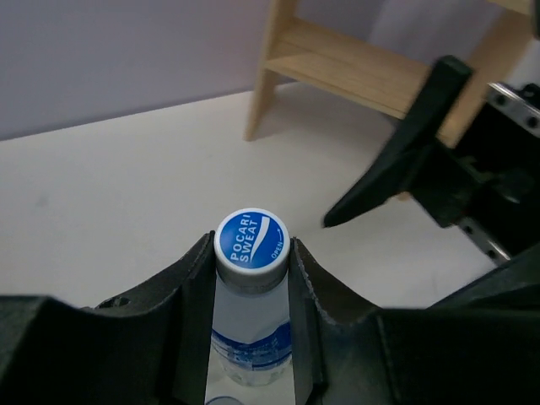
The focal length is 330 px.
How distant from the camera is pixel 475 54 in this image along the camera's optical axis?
64.2cm

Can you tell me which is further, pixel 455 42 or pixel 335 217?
pixel 455 42

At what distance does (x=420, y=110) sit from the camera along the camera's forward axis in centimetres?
19.3

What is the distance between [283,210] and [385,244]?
226mm

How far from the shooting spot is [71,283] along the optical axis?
530 mm

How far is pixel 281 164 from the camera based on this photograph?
0.760 m

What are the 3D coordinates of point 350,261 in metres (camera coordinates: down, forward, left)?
(0.113, 0.653, -0.162)

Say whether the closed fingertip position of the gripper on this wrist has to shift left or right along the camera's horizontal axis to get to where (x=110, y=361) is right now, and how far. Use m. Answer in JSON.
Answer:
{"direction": "left", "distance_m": 0.019}

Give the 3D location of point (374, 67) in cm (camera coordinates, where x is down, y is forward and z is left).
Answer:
(-27.7, 66.4, -21.3)

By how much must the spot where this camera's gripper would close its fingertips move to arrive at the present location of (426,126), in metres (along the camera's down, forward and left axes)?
(-0.063, 0.042, -0.098)

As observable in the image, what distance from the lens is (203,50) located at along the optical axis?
2.378 feet

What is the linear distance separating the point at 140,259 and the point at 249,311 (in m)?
0.482

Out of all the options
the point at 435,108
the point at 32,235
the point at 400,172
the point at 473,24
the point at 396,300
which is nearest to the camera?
the point at 435,108

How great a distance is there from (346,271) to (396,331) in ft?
2.076

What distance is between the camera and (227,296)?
0.469ft

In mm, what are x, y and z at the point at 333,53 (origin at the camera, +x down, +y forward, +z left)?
(-306, 664, -131)

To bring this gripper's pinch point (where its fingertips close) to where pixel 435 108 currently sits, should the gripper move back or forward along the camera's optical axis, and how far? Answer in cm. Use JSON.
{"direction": "forward", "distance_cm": 3.6}

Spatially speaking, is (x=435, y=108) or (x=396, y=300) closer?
(x=435, y=108)

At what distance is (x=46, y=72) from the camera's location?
59.9 centimetres

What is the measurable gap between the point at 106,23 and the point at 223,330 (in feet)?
2.085

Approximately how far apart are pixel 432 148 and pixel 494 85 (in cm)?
4.9

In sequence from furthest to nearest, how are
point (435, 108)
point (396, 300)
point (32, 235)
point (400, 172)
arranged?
point (396, 300) > point (32, 235) > point (400, 172) > point (435, 108)

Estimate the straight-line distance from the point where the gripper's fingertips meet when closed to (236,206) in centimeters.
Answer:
52.8

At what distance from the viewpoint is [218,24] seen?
692mm

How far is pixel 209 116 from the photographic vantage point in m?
0.799

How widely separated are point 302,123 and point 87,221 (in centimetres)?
54.4

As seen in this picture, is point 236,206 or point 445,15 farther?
point 445,15
